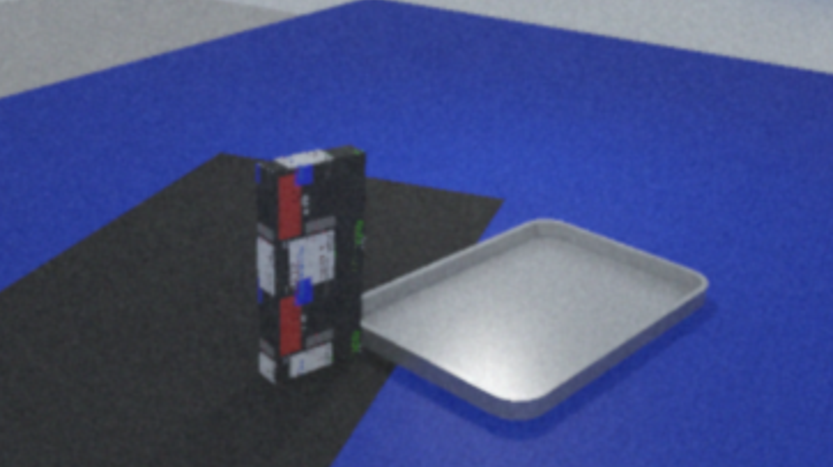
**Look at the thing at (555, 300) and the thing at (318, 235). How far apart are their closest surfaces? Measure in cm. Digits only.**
0.6

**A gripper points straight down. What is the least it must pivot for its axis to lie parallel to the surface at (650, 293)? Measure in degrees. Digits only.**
90

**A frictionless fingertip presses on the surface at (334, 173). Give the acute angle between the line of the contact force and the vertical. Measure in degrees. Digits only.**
90

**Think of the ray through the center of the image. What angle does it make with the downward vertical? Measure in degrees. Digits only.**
66

